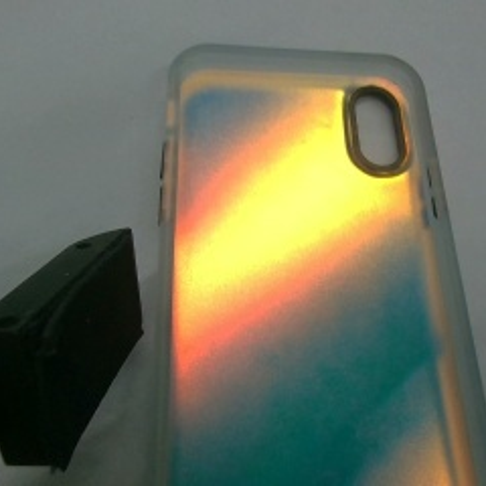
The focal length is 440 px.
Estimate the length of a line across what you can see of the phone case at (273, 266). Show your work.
Real span: about 8.0 cm
Opposite edges: (163, 266), (456, 266)
Apparent span = 456 - 163 = 293 px
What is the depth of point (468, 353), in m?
0.115
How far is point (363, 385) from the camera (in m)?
0.108
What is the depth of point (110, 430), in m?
0.096
